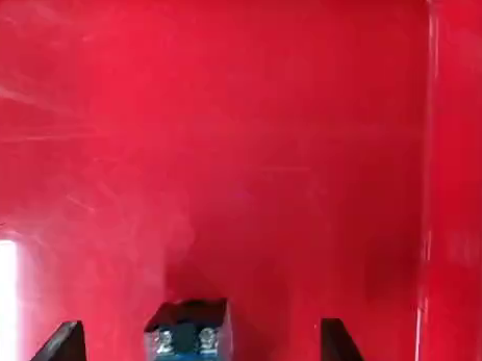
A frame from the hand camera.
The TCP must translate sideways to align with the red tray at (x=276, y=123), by 3.0 centimeters right.
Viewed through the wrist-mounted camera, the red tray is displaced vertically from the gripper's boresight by 7.8 centimeters up.
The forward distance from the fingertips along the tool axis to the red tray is 3.2 centimeters.
